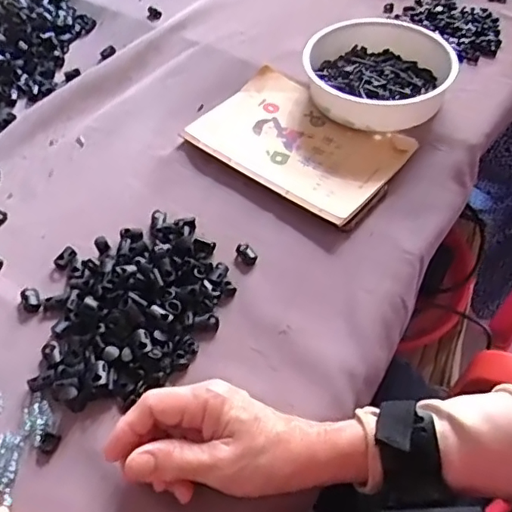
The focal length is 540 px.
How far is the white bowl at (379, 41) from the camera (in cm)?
61.0
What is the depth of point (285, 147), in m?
0.562
